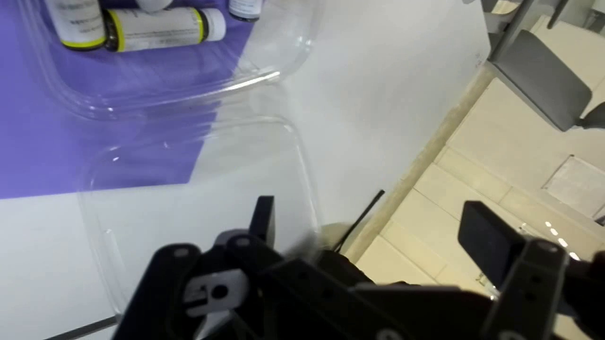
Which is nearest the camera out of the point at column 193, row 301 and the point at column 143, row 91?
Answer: the point at column 193, row 301
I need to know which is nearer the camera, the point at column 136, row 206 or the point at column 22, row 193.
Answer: the point at column 22, row 193
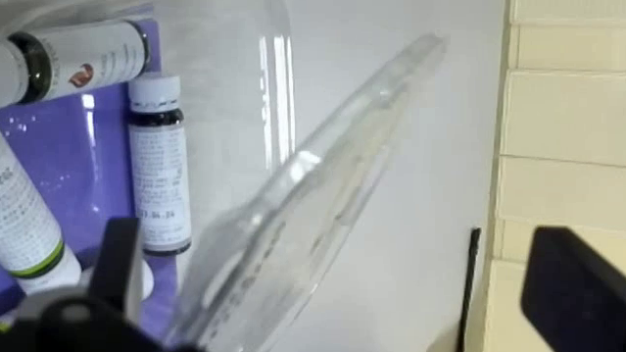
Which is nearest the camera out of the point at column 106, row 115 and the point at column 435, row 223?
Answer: the point at column 106, row 115
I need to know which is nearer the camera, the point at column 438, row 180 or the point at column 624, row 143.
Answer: the point at column 438, row 180
